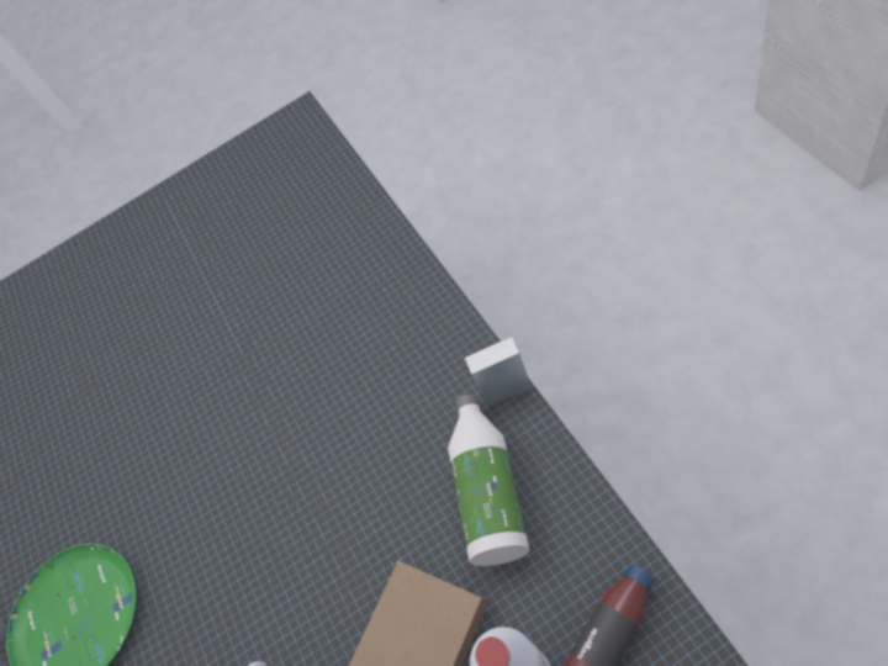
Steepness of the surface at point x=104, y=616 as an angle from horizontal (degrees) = 0
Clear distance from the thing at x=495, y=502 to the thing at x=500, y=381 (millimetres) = 5
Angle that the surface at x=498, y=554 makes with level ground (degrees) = 90
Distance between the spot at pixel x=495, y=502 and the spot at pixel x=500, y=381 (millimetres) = 161
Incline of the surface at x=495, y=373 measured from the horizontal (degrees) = 90
